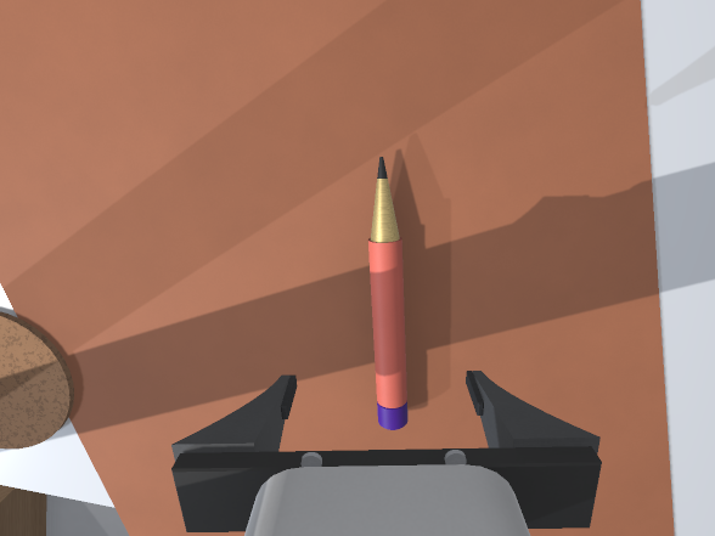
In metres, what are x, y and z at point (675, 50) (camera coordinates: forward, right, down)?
(0.191, 0.147, -0.101)

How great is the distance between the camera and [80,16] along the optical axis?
197 millimetres

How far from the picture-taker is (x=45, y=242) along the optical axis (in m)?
0.231

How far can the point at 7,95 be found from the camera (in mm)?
209

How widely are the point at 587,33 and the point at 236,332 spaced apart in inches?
9.15

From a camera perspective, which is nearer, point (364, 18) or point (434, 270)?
point (364, 18)

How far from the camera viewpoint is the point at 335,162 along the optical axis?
21.2 cm

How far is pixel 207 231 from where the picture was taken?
22.5cm

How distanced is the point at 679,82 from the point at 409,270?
6.14 inches

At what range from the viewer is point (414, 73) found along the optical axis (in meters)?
0.198

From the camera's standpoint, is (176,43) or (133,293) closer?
(176,43)

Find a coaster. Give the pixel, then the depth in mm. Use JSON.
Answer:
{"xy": [17, 383], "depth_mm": 253}

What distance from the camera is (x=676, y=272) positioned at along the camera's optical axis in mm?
222

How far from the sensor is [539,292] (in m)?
0.227

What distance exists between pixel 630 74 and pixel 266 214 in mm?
188

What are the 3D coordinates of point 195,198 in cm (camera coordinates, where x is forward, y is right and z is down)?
(22.0, -8.5, -3.6)

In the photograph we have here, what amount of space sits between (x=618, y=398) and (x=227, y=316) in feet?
0.755

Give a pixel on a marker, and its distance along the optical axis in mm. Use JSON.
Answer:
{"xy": [388, 308], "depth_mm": 215}
